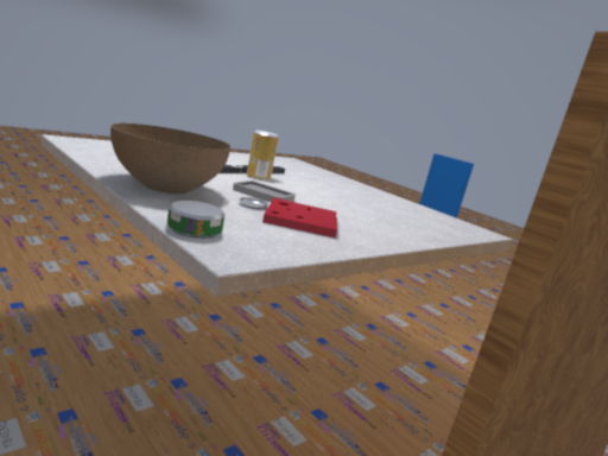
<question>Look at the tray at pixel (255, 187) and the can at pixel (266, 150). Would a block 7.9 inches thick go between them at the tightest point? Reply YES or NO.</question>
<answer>NO</answer>
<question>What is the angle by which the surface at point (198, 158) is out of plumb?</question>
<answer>8°</answer>
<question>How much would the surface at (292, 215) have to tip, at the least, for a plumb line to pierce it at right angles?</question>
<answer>1°</answer>
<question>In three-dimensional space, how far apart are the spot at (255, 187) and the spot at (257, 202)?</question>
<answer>5.0 inches</answer>
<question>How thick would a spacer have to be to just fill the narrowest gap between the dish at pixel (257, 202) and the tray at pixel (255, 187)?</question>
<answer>1.4 inches</answer>
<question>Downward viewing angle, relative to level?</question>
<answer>16°</answer>
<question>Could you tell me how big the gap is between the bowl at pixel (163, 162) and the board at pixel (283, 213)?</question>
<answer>4.6 inches</answer>
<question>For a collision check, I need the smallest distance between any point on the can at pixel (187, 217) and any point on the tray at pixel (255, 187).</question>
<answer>9.9 inches</answer>
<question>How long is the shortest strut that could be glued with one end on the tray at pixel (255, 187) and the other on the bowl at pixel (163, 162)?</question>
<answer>2.7 inches</answer>
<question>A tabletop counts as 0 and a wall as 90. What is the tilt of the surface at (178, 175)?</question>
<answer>56°</answer>
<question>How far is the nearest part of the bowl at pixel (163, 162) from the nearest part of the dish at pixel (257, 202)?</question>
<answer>2.5 inches</answer>
